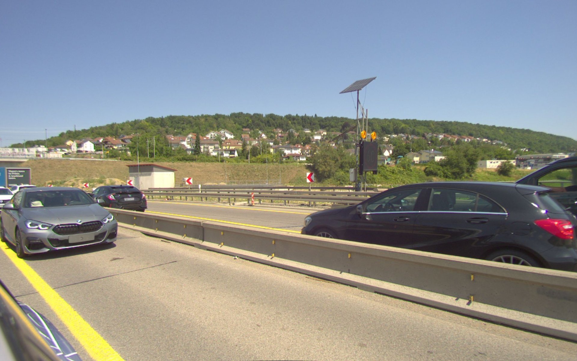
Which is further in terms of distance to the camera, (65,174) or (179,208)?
(65,174)

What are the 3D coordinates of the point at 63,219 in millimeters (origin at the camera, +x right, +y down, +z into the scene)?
(-5151, 903, 7009)

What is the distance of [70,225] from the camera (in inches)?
280

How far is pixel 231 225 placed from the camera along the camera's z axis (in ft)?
35.0

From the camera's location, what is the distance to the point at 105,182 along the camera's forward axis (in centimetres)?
6728

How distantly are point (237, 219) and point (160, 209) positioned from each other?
8510mm

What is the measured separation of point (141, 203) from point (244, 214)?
179 inches

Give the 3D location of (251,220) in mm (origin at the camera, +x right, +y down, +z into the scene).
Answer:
(-1310, 1599, 12123)

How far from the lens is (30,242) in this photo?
6677mm

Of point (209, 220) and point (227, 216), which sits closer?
point (209, 220)

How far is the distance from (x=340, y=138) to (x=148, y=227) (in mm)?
10130

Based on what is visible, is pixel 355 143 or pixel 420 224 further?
pixel 355 143

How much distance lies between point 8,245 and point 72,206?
60.1 inches

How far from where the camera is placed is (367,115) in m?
14.5

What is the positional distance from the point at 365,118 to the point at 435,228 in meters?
11.0

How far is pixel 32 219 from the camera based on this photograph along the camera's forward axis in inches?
266

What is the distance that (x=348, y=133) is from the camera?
1527 cm

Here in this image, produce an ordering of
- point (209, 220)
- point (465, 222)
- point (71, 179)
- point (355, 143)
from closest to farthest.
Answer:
point (465, 222) → point (209, 220) → point (355, 143) → point (71, 179)

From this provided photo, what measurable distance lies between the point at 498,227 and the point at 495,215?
0.17 m

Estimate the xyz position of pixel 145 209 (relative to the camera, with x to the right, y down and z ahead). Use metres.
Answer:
(-6.12, 1.31, 13.28)

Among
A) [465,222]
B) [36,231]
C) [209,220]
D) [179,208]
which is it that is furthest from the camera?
[179,208]

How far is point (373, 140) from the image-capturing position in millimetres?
14759

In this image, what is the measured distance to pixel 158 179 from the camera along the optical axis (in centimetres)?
5054
